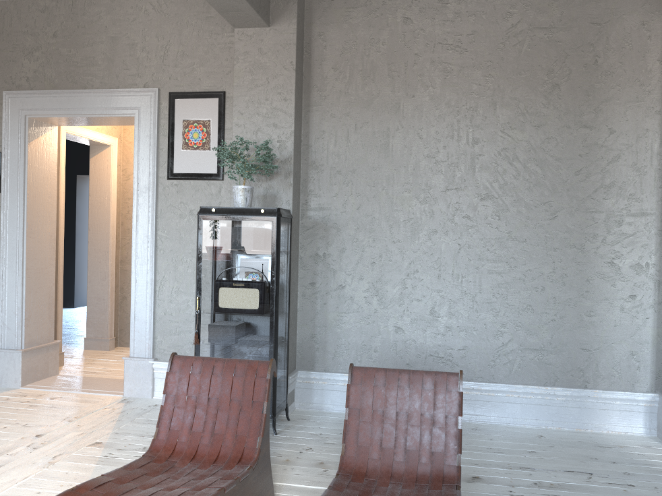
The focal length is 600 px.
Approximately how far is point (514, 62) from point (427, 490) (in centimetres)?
303

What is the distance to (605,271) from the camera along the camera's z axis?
4020mm

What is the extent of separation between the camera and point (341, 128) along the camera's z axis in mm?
4389

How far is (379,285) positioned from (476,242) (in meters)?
0.76

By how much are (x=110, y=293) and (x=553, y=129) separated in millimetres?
4801

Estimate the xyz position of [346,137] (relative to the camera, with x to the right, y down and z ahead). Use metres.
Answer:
(0.11, -0.81, 4.38)

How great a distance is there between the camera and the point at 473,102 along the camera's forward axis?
13.8 feet

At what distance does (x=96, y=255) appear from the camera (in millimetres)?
6539

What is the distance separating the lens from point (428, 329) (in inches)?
168

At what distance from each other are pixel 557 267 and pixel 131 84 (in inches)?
138

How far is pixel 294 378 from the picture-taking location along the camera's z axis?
4355 mm

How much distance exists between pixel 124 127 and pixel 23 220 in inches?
83.8

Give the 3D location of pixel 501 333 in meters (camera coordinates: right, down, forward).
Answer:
(1.20, 0.60, 4.17)

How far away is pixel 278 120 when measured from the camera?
428 centimetres

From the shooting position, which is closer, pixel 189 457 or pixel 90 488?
pixel 90 488

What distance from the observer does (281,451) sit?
357cm

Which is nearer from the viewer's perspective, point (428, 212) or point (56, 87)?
point (428, 212)

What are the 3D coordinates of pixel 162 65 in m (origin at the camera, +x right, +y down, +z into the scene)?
(-1.30, -1.42, 4.67)

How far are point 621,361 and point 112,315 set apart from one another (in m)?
5.06

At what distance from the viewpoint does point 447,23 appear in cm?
422

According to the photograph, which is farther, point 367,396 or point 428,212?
point 428,212

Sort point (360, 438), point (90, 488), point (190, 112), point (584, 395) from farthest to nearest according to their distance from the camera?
point (190, 112) → point (584, 395) → point (360, 438) → point (90, 488)

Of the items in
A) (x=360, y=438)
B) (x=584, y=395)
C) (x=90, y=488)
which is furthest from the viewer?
(x=584, y=395)
